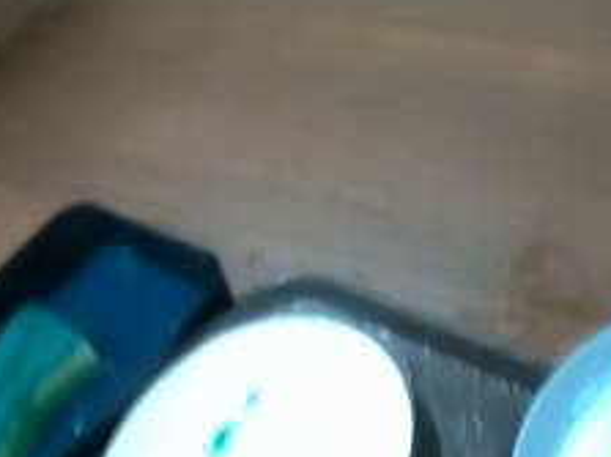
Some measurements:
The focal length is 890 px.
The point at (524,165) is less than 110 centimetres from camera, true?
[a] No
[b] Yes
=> b
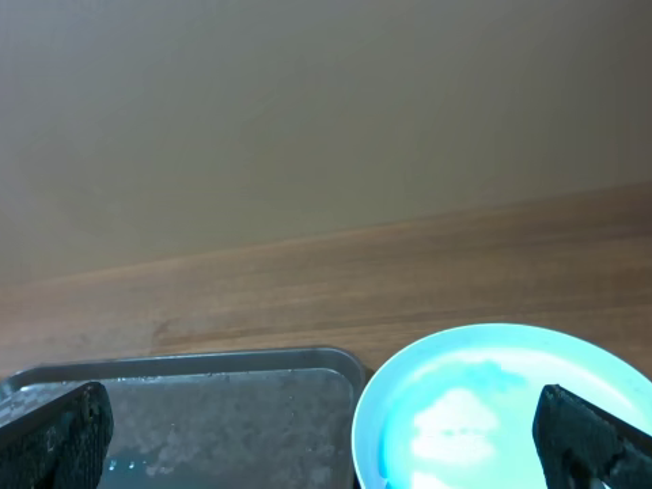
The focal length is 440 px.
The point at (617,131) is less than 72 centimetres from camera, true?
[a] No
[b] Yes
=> b
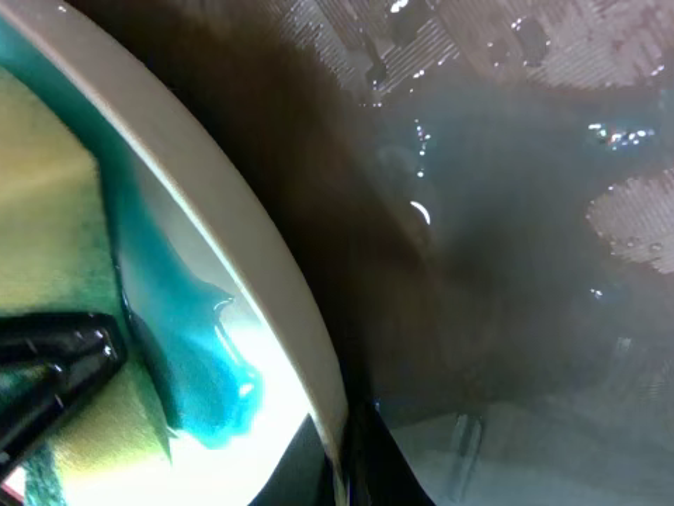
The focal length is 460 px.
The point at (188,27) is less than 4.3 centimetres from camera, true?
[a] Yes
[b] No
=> b
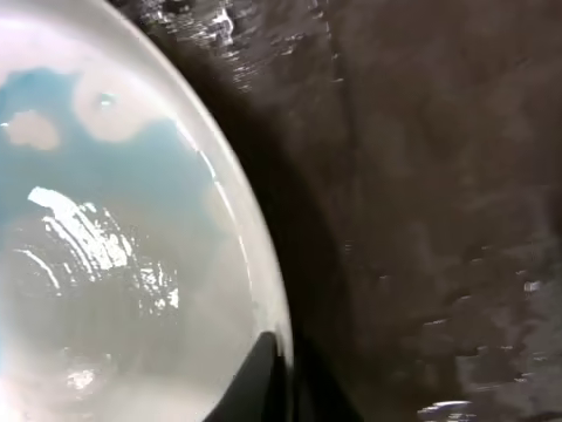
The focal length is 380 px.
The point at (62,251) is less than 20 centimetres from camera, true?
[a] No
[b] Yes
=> b
